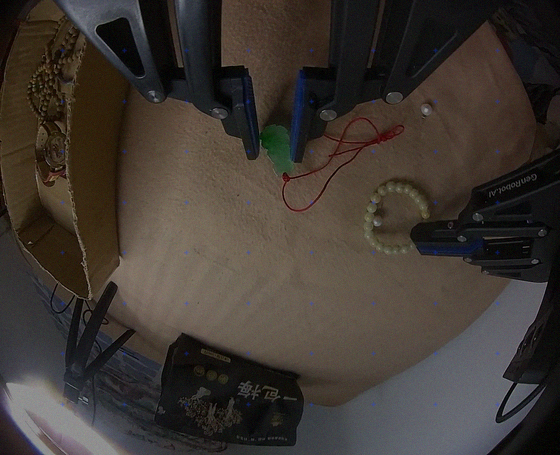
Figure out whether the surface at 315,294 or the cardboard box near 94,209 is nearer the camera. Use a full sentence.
The nearer to the camera, of the cardboard box near 94,209 and the surface at 315,294, is the cardboard box near 94,209.
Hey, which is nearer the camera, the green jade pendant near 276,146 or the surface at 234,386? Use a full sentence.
When the green jade pendant near 276,146 and the surface at 234,386 are compared by distance to the camera, the closer is the green jade pendant near 276,146.
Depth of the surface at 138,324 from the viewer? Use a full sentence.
The distance between the camera and the surface at 138,324 comes out to 10 in.
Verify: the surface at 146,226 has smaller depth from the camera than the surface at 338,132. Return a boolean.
false
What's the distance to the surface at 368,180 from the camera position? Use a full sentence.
Relative to the camera, the surface at 368,180 sits at a depth of 6 in.
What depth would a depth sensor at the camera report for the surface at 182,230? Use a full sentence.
In this image, the depth of the surface at 182,230 is roughly 7 in.
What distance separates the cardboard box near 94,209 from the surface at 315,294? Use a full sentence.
The surface at 315,294 lies at a distance from the cardboard box near 94,209 of about 8 in.
